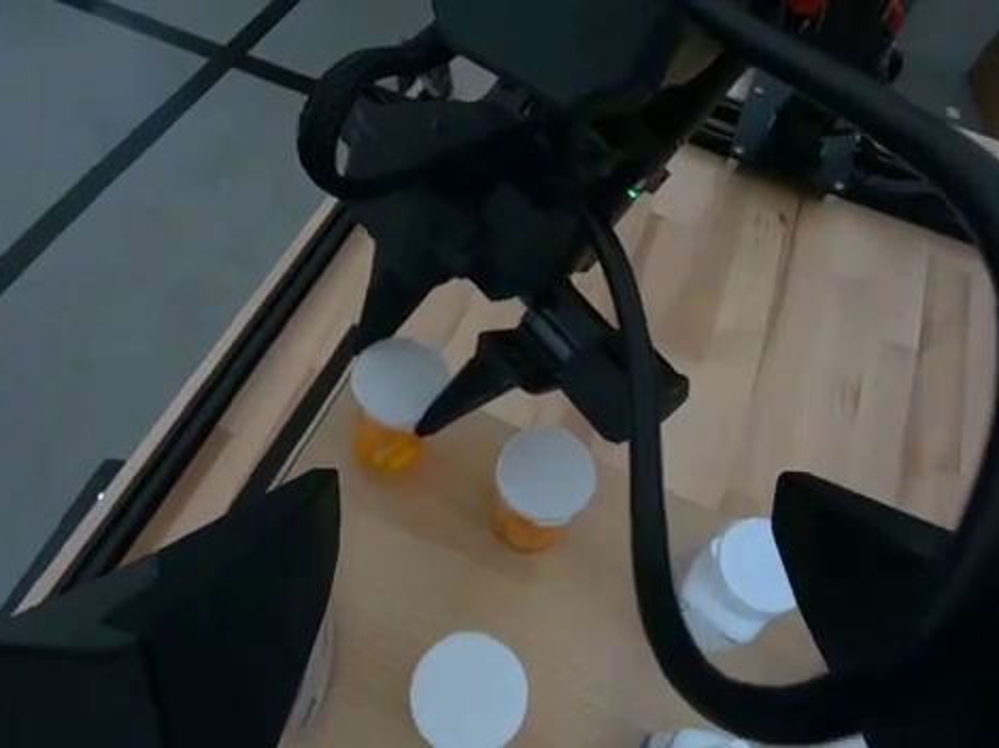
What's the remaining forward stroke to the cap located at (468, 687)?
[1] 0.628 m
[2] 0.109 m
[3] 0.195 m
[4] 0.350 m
[2]
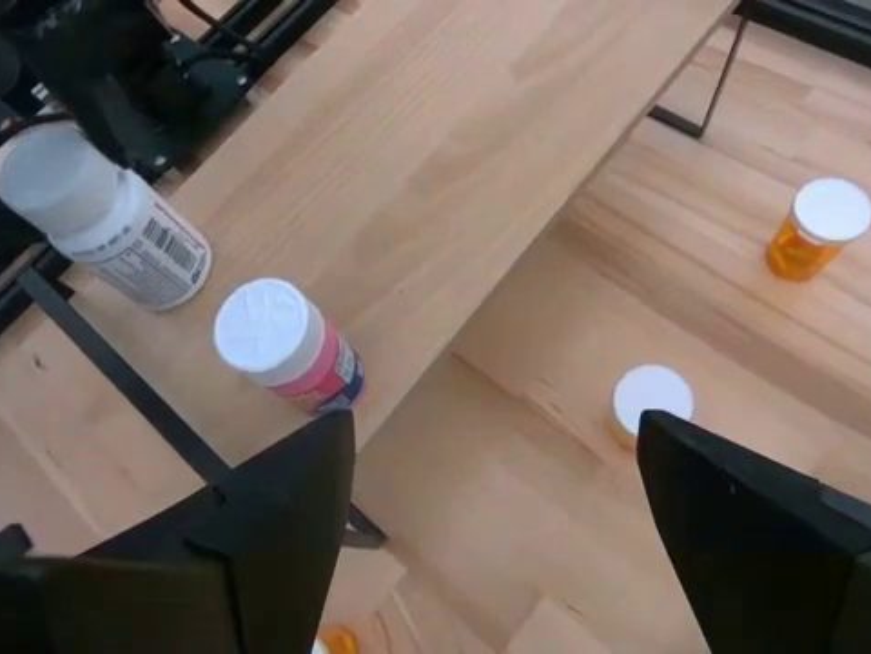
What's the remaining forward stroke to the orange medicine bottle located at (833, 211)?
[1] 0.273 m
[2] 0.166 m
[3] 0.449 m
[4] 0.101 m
[1]
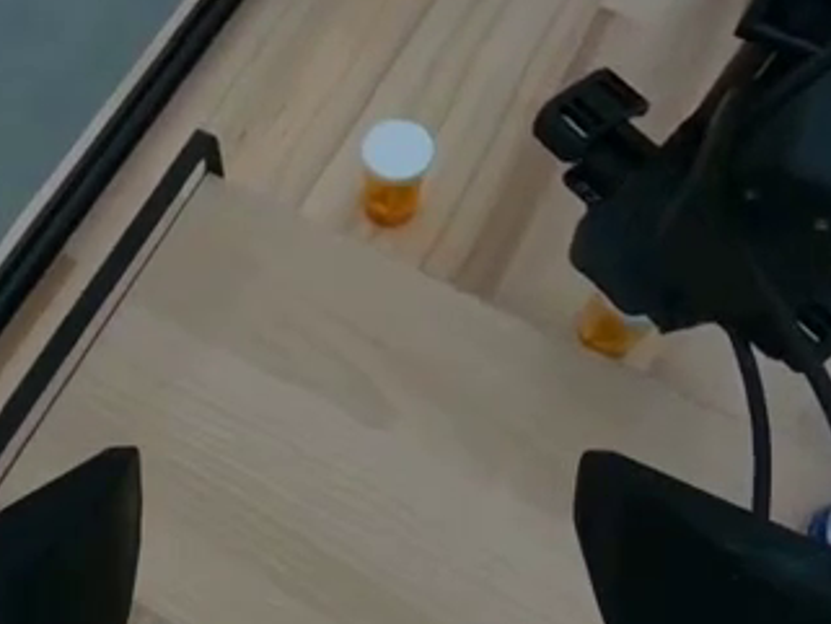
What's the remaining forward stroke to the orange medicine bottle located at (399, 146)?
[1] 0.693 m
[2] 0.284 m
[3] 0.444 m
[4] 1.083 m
[3]
